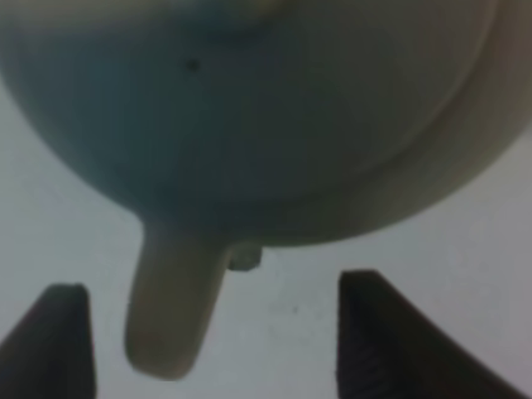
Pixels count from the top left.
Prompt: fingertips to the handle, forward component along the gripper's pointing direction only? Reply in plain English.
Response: The gripper's remaining advance to be level with the handle is 52 millimetres.

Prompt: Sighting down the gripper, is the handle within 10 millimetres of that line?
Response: No.

